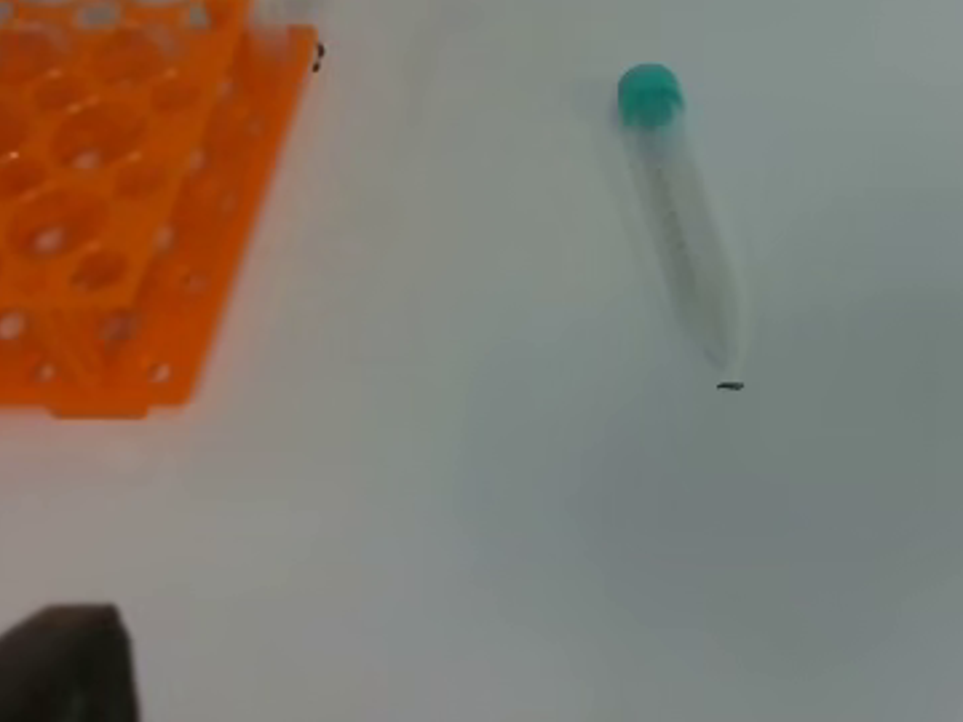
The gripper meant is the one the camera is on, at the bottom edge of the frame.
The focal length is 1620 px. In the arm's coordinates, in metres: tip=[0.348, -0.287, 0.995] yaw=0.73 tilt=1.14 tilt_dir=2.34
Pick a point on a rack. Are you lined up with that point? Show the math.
Rack: at (38, 217)
Spot straight below the gripper: below the image
Error right in the image ≈ -0.195 m
Error up in the image ≈ 0.267 m
Image right, in the arm's axes = (cos(yaw), sin(yaw)) = (cos(0.73), sin(0.73)) = (0.745, 0.667)
Image up, in the arm's axes = (-sin(yaw), cos(yaw)) = (-0.667, 0.745)
Move = error right · image right + error up · image up = -0.195 · (0.745, 0.667) + 0.267 · (-0.667, 0.745) = (-0.323, 0.069) m
Goal = tip + move = (0.348, -0.287) + (-0.323, 0.069) = (0.025, -0.218) m
Length of the move = √((-0.323)² + 0.069²) = 0.330 m
Lined up (within 0.02 m)? 0.330 ≥ 0.02, so no
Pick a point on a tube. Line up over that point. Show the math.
Tube: at (686, 217)
Spot straight below the gripper: below the image
Error right in the image ≈ -0.020 m
Error up in the image ≈ 0.302 m
Image right, in the arm's axes = (cos(yaw), sin(yaw)) = (cos(0.73), sin(0.73)) = (0.745, 0.667)
Image up, in the arm's axes = (-sin(yaw), cos(yaw)) = (-0.667, 0.745)
Move = error right · image right + error up · image up = -0.020 · (0.745, 0.667) + 0.302 · (-0.667, 0.745) = (-0.216, 0.212) m
Goal = tip + move = (0.348, -0.287) + (-0.216, 0.212) = (0.132, -0.075) m
Length of the move = √((-0.216)² + 0.212²) = 0.303 m
Lined up before moving (within 0.02 m)? 0.303 ≥ 0.02, so no
